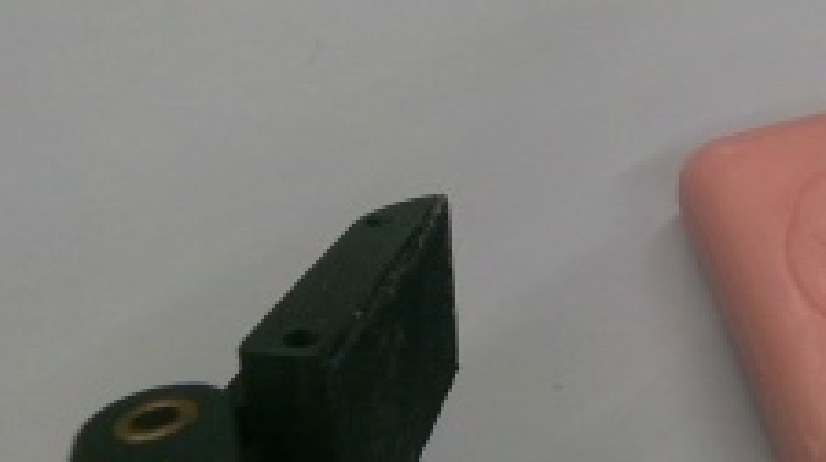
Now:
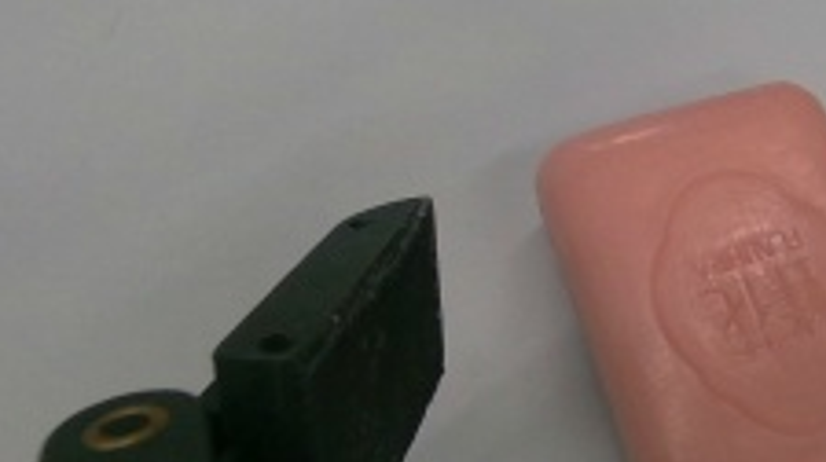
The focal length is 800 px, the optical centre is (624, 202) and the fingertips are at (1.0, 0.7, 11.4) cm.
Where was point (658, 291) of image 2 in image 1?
[791, 257]
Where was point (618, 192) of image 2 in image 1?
[754, 182]
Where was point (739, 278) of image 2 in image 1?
out of view
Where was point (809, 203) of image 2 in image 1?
out of view
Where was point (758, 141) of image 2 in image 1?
out of view
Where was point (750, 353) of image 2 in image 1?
out of view
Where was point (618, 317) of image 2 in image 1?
[759, 276]
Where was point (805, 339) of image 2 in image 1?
out of view
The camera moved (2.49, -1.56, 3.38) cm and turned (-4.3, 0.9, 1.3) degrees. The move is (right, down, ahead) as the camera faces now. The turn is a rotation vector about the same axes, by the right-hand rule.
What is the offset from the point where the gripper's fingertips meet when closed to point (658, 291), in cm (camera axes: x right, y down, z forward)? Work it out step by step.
Match in image 1: (791, 257)
Lens distortion: small
With the camera's turn undone = (791, 257) rotated by (4.3, -0.9, -1.3) degrees = (778, 193)
Shift in x = 778 - 658 = 120 px
Pixels from centre = 778 - 624 = 154 px
Depth = (focal length * move right - pixels from centre * move ahead) / shift = (800 * 2.49 - 154 * 3.38) / 120 = (1992 - 520.52) / 120 = 1471.48 / 120 = 12.3 cm
Right of the camera = (x - centre x) * depth / focal length = (658 - 624) * 12.3 / 800 = 0.5 cm
Down from the camera = (y - centre y) * depth / focal length = (291 - 202) * 12.3 / 800 = 1.4 cm
Offset = (right, down, depth) - fingertips = (0.5, 1.4, 12.3) - (1.0, 0.7, 11.4) = (-0.5, 0.7, 0.9) cm
If I closed now, would that point be between the fingertips? maybe
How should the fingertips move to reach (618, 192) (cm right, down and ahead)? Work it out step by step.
Match in image 1: (754, 182)
Lens distortion: small
With the camera's turn undone = (754, 182) rotated by (4.3, -0.9, -1.3) degrees = (741, 119)
Shift in x = 741 - 618 = 123 px
Pixels from centre = 741 - 624 = 117 px
Depth = (focal length * move right - pixels from centre * move ahead) / shift = (800 * 2.49 - 117 * 3.38) / 123 = (1992 - 395.46) / 123 = 1596.54 / 123 = 13.0 cm
Right of the camera = (x - centre x) * depth / focal length = (618 - 624) * 13.0 / 800 = -0.1 cm
Down from the camera = (y - centre y) * depth / focal length = (192 - 202) * 13.0 / 800 = -0.2 cm
Offset = (right, down, depth) - fingertips = (-0.1, -0.2, 13.0) - (1.0, 0.7, 11.4) = (-1.1, -0.9, 1.6) cm
If I closed now, would that point be between the fingertips? no
